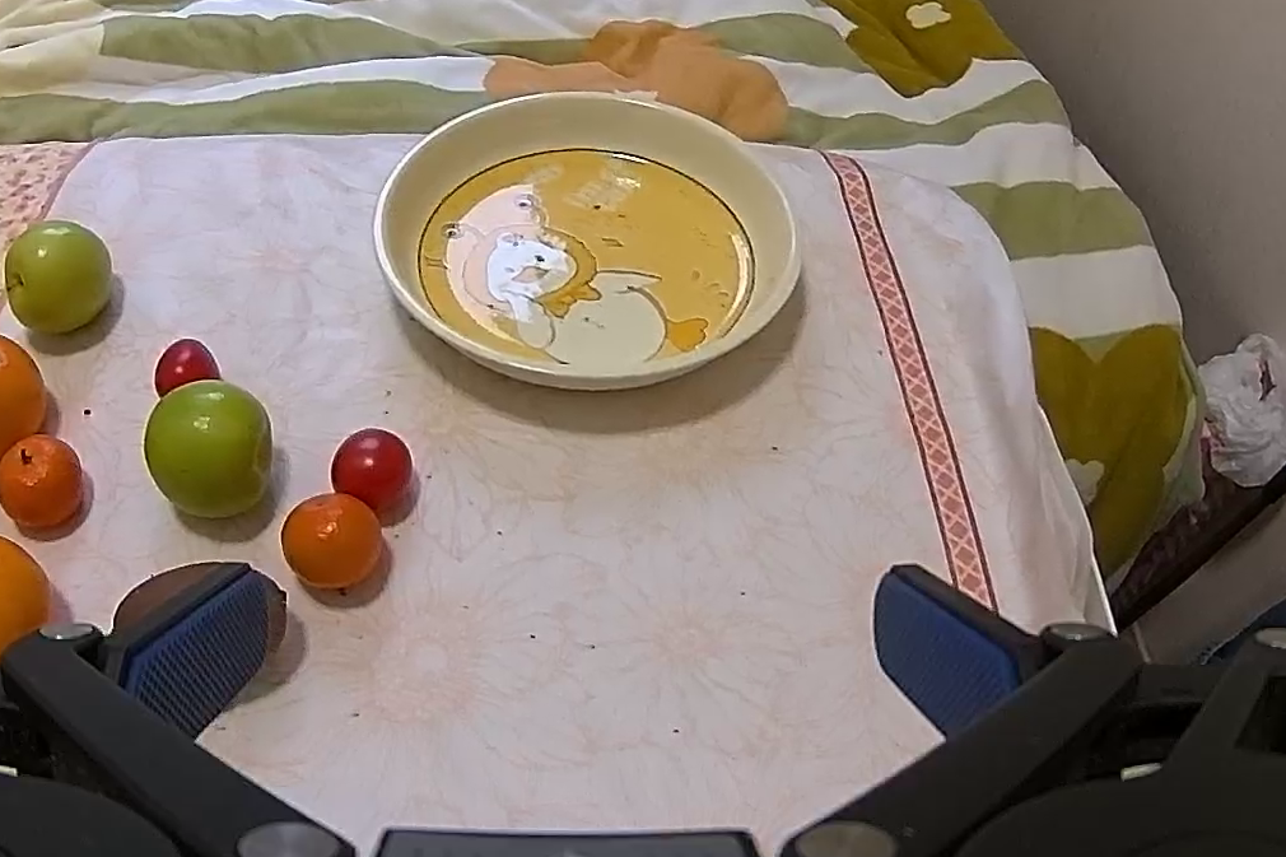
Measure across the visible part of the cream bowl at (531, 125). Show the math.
Real size ≈ 19.5 cm
Opposite edges: (374, 240), (796, 240)
Apparent size = 796 - 374 = 422 px
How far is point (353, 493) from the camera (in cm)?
35.6
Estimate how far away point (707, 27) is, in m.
0.92
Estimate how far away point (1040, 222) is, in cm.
72.3
